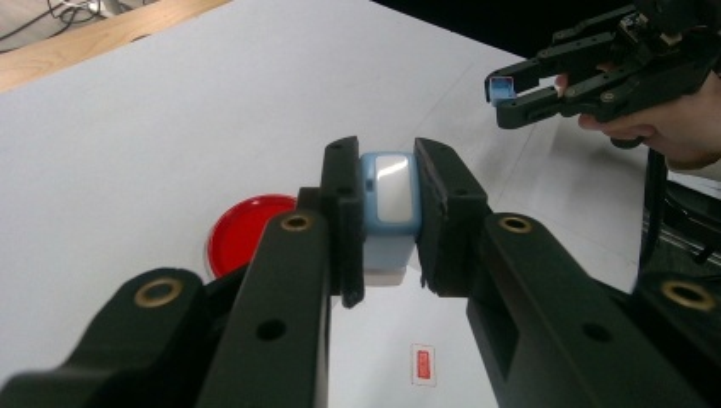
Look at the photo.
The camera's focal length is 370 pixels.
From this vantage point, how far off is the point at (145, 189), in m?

0.257 m

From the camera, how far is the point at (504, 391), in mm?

69 mm

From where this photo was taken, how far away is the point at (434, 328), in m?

0.216 m

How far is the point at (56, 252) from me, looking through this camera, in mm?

218 mm

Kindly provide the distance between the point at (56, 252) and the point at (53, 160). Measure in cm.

8.6 cm

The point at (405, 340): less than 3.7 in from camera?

No

